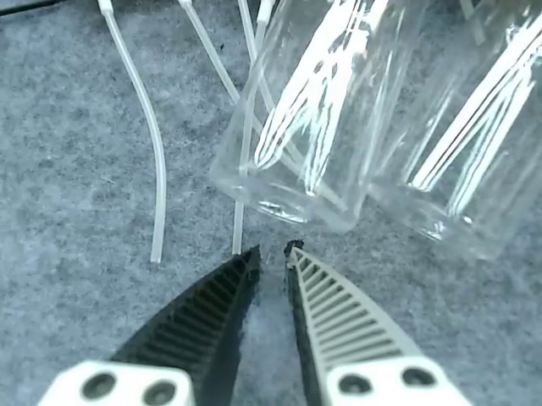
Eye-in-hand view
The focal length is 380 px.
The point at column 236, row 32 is 0.000 metres above the work surface.
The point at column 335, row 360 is 0.048 metres above the work surface.
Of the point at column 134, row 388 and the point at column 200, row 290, the point at column 134, row 388 is higher.
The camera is 0.135 metres above the work surface.
